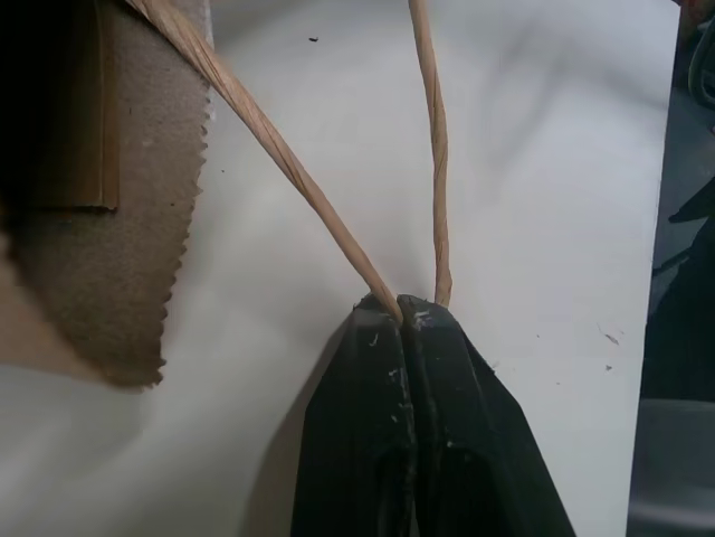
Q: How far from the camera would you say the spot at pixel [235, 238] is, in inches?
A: I'd say 4 in.
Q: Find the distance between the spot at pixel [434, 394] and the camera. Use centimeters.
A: 6 cm from the camera.
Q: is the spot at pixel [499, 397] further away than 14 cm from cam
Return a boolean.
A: false
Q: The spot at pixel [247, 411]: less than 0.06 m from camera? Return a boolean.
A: false
